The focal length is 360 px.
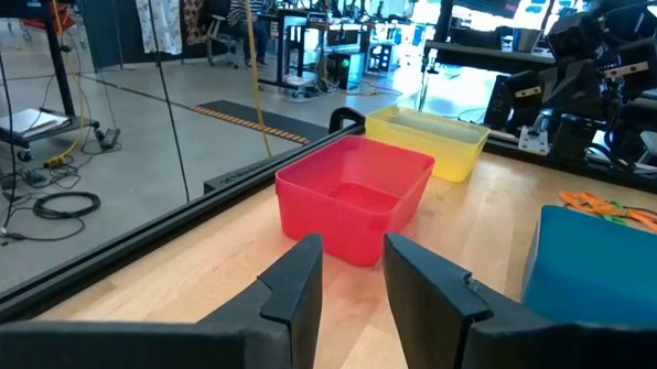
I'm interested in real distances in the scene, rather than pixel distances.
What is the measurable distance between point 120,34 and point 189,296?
5.301 meters

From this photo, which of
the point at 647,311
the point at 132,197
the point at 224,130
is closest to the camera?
the point at 647,311

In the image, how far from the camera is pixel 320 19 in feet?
11.140

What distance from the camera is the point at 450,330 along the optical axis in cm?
6.6

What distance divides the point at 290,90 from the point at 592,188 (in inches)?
162.98

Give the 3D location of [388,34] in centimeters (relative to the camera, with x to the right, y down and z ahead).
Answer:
(74.2, -185.7, 447.4)

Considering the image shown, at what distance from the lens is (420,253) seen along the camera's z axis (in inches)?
3.51

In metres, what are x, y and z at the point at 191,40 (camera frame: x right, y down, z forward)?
(-1.771, -1.861, 4.590)

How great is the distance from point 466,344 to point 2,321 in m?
0.315

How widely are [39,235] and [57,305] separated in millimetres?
1855

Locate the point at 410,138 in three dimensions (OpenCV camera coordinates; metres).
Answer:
(0.129, -0.072, 0.566)

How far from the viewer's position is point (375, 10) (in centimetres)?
416.9

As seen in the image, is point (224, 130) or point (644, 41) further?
point (224, 130)

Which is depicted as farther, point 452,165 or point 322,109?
point 322,109

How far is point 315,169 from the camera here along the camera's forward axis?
0.438 metres

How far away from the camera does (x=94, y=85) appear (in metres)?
4.027

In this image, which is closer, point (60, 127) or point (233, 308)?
point (233, 308)

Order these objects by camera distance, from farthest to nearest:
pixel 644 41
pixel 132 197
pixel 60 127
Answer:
1. pixel 60 127
2. pixel 132 197
3. pixel 644 41

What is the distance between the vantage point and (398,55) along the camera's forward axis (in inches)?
188.14

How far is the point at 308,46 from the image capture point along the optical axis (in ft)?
13.953

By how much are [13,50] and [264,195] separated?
431.7cm

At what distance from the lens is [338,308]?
296 millimetres

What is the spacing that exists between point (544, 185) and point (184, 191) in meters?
2.043
